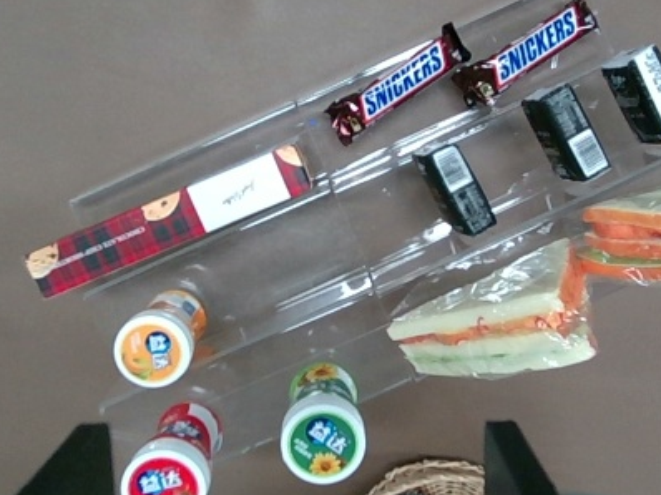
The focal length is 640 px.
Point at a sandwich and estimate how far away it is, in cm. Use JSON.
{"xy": [512, 323], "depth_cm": 40.5}
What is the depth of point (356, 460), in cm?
41.4
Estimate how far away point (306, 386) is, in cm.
45.5
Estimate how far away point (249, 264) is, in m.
0.62
